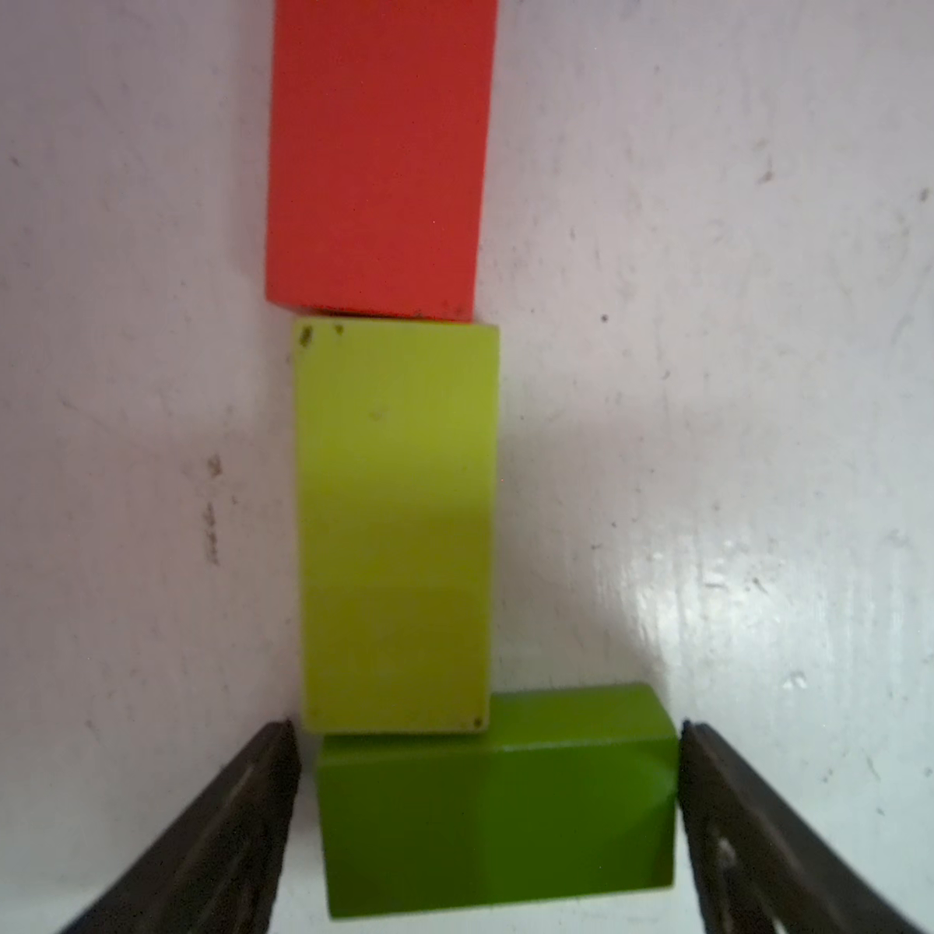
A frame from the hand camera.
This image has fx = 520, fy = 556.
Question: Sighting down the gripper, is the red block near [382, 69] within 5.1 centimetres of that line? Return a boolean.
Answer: False

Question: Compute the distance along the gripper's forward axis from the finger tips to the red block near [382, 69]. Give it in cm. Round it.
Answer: 2 centimetres

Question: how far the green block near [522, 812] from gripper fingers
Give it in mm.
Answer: 13 millimetres

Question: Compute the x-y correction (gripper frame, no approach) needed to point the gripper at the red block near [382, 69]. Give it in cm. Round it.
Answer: Left: 1 centimetre and up: 10 centimetres

